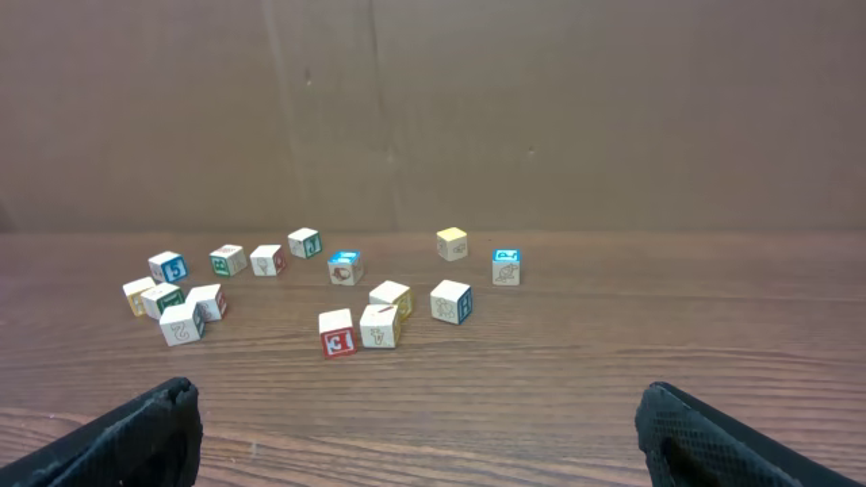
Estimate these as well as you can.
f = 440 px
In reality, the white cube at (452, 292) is 4 centimetres wide.
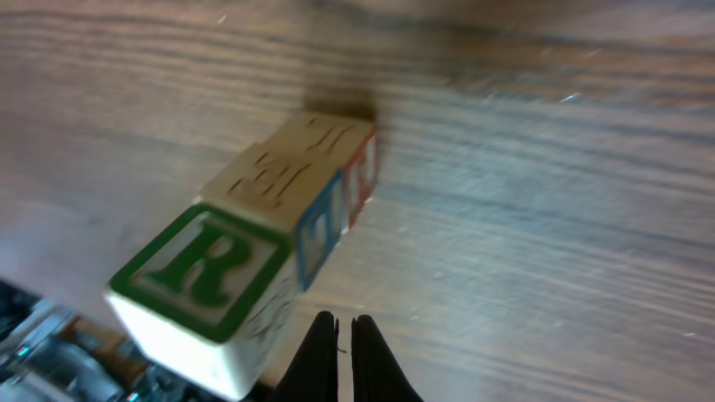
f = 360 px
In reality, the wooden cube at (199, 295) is 4 centimetres wide.
